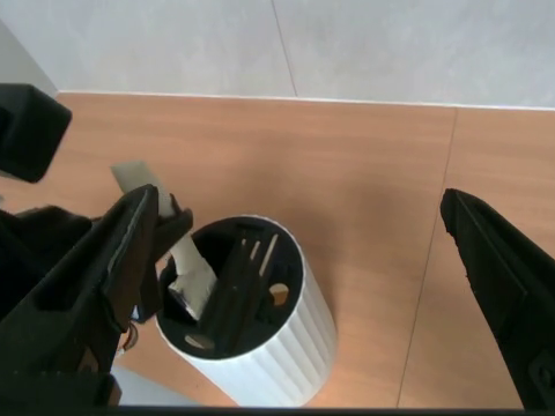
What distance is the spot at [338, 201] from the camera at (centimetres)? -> I'd estimate 65.3 cm.
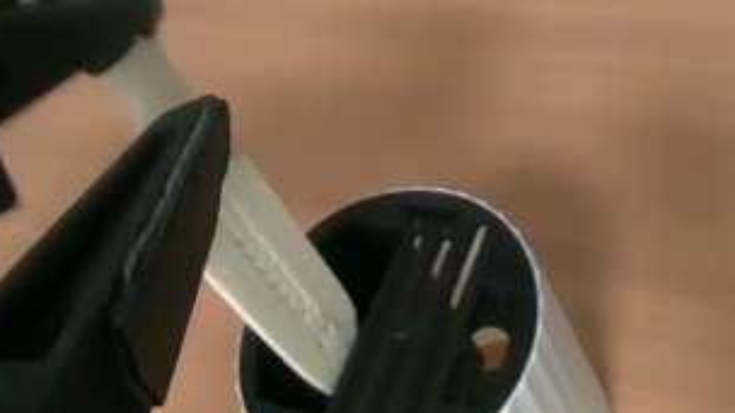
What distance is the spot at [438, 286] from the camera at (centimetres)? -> I'd estimate 37.7 cm.
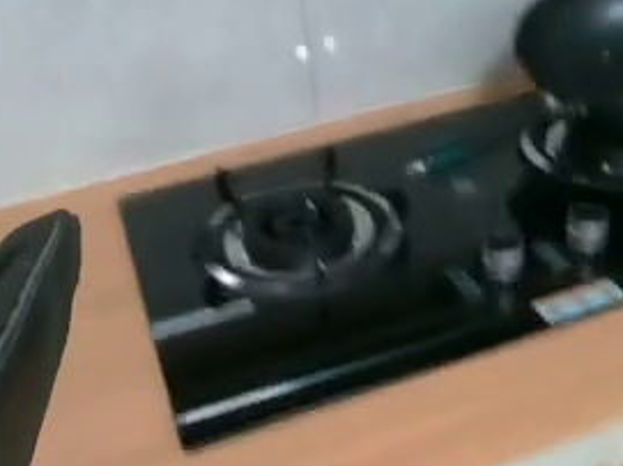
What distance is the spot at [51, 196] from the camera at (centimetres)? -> I'd estimate 94.8 cm.
